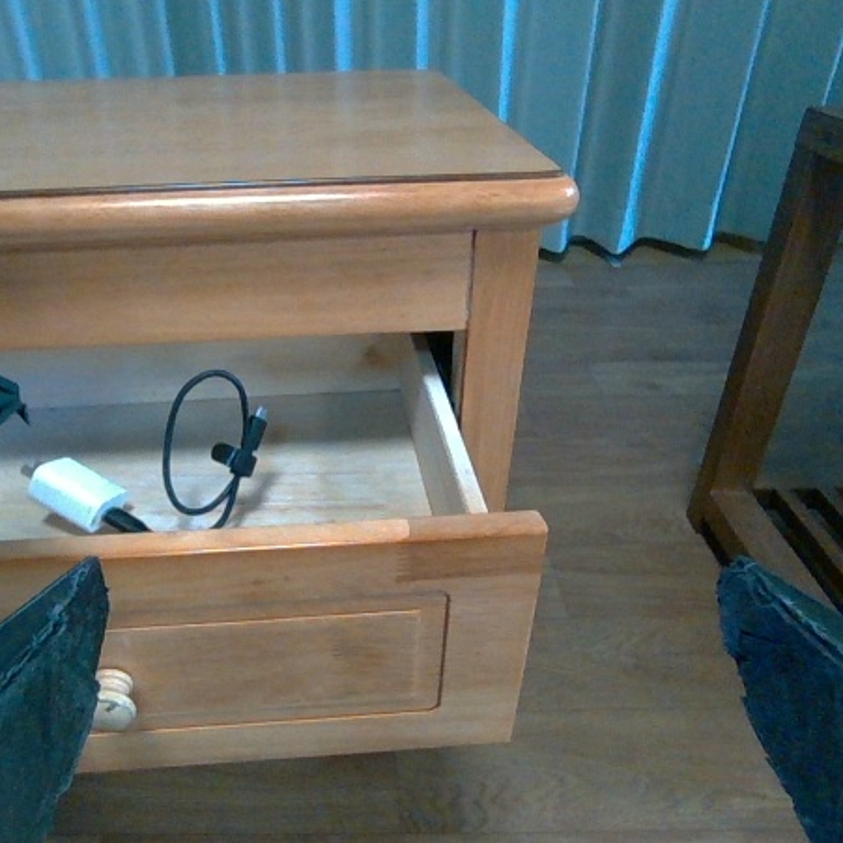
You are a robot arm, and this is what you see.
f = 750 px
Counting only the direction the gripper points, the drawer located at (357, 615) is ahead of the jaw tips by 15.2 centimetres.
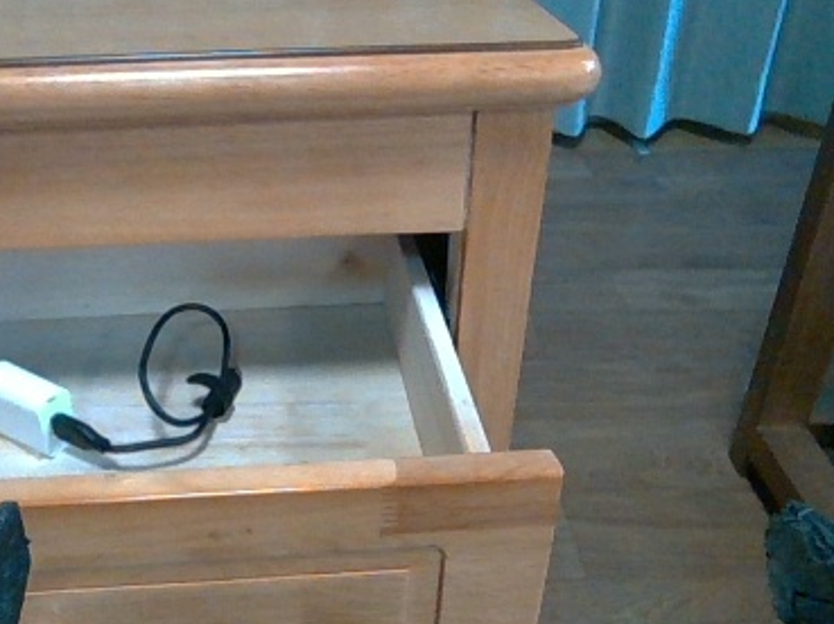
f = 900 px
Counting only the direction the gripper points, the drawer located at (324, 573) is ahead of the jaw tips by 15.4 centimetres.
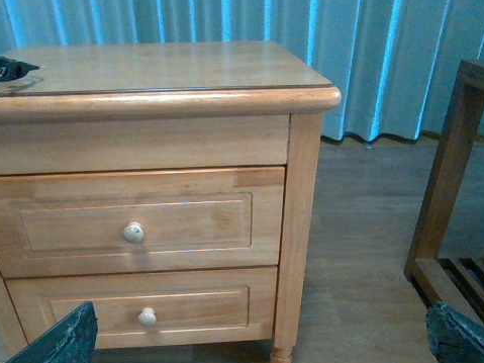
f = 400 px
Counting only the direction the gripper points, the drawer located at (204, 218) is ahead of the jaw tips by 36.6 centimetres.
